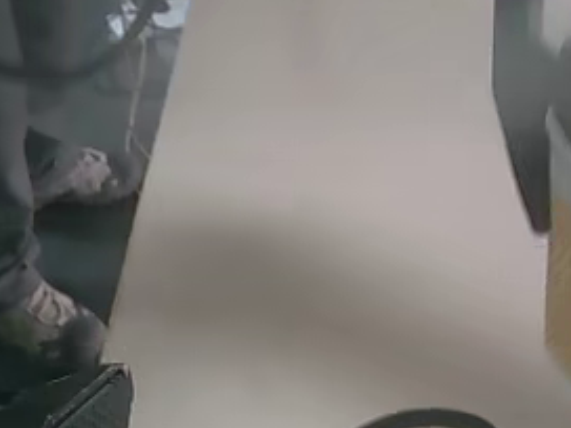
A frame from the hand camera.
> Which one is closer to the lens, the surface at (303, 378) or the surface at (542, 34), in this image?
surface at (542, 34)
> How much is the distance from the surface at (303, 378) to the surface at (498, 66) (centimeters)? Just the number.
19.5
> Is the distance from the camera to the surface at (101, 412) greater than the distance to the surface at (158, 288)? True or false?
False.
